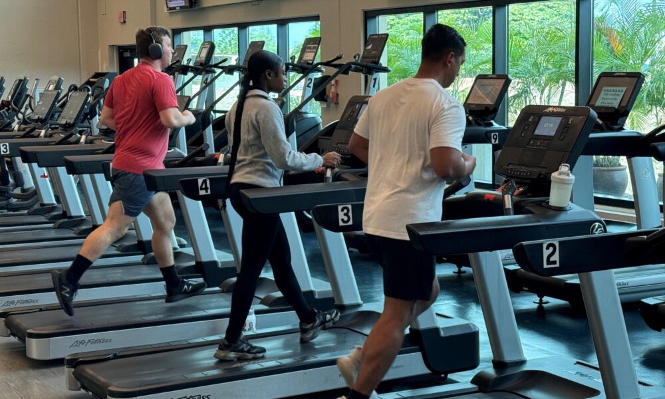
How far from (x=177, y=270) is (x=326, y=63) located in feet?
5.10

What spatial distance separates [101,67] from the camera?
1598 centimetres

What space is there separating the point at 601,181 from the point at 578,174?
275cm

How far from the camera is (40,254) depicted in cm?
609

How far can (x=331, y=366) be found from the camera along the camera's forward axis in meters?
3.50

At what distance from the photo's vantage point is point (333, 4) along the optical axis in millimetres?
9828

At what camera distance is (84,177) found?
7.03 m

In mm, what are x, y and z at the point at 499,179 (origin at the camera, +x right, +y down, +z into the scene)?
(1540, -181, 8141)

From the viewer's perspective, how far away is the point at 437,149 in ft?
8.73

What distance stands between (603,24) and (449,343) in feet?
15.4

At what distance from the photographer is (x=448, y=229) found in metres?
2.63

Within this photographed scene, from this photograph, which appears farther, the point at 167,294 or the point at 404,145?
the point at 167,294

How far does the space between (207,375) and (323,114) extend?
694 cm

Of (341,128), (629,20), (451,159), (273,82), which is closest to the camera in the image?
(451,159)

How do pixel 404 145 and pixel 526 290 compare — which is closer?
pixel 404 145

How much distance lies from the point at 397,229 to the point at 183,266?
9.79ft

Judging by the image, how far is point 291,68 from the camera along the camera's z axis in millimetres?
5938

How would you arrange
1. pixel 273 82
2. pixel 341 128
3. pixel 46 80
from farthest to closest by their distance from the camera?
1. pixel 46 80
2. pixel 341 128
3. pixel 273 82

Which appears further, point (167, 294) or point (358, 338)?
point (167, 294)

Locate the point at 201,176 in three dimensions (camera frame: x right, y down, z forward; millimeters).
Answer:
(-622, -109, 4207)

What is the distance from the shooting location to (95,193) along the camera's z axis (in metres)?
6.68

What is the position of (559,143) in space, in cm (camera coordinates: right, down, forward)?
(84, -20, 326)

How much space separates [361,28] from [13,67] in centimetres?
862
